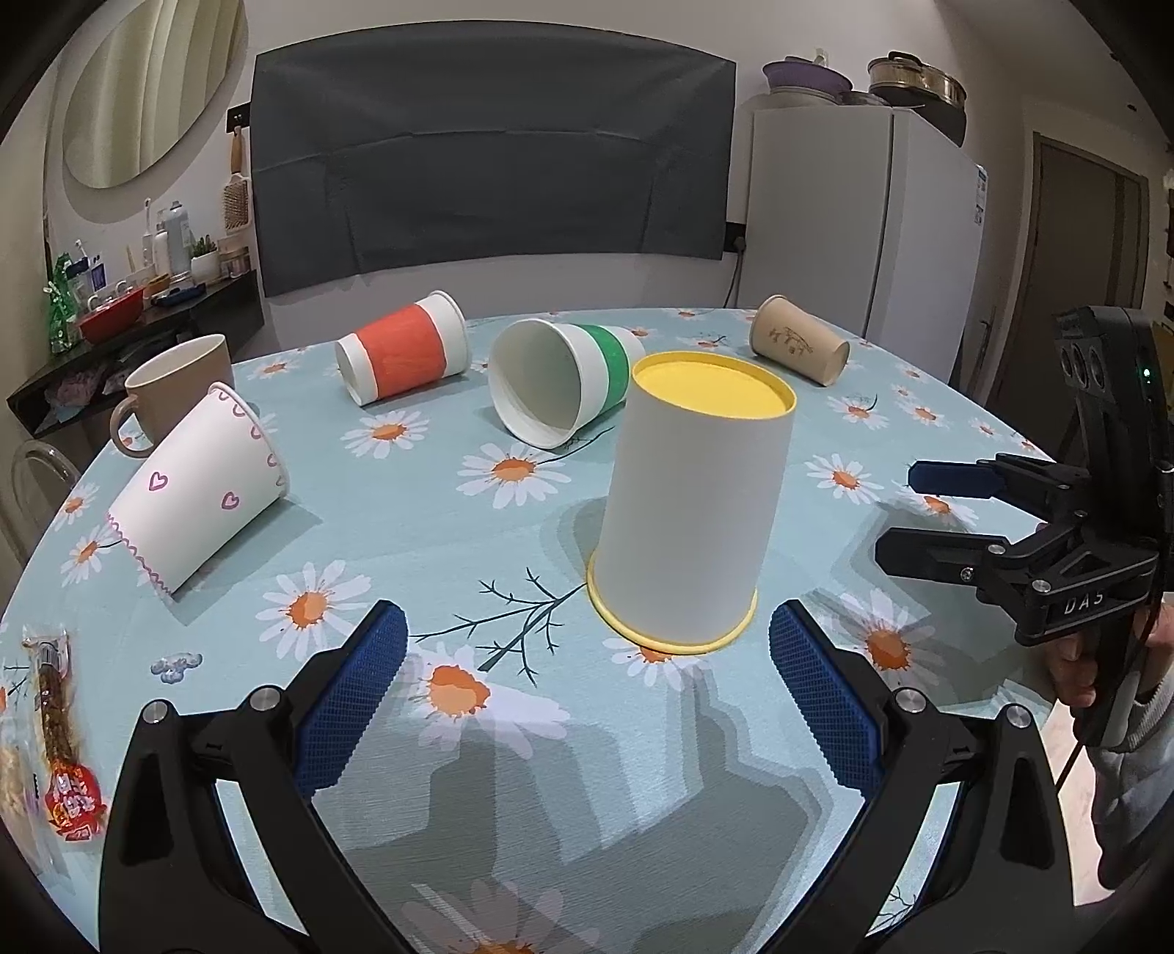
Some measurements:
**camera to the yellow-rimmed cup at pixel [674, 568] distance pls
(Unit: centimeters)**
roughly 14.0 cm

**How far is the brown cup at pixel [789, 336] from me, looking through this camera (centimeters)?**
roughly 38.3 cm

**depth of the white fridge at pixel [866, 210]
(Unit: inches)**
roughly 27.1 in

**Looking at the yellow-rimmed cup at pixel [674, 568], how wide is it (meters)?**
roughly 0.055 m

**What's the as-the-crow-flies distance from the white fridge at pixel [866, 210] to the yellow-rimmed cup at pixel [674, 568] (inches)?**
roughly 38.7 in

